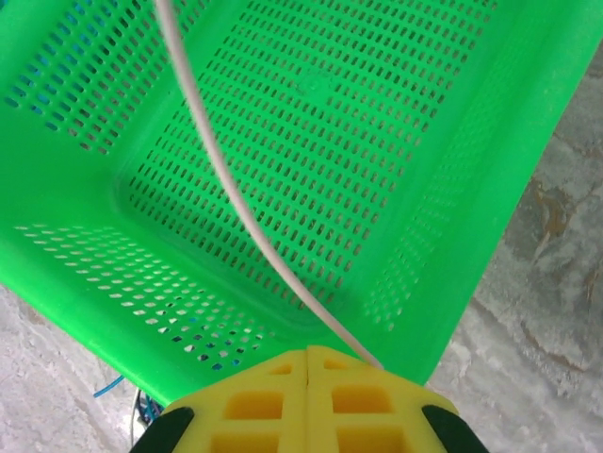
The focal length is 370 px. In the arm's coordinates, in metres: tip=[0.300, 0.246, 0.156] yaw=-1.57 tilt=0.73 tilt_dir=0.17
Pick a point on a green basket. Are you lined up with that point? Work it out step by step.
Green basket: pixel (383, 127)
Going straight down, the gripper lands at: (339, 344)
Gap right in the picture ~ 0.036 m
Gap up in the picture ~ 0.138 m
Picture right, in the arm's axes = (cos(yaw), sin(yaw)) = (cos(-1.57), sin(-1.57)) = (0.001, -1.000)
Picture up, in the arm's axes = (-sin(yaw), cos(yaw)) = (1.000, 0.001)
Move = gap right * picture right + gap up * picture up = 0.036 * (0.001, -1.000) + 0.138 * (1.000, 0.001) = (0.138, -0.036) m
Target = tip + move = (0.300, 0.246) + (0.138, -0.036) = (0.438, 0.210) m
Length of the move = sqrt(0.138**2 + (-0.036)**2) = 0.143 m
Lined up (within 0.02 m)? 0.143 >= 0.02, so no
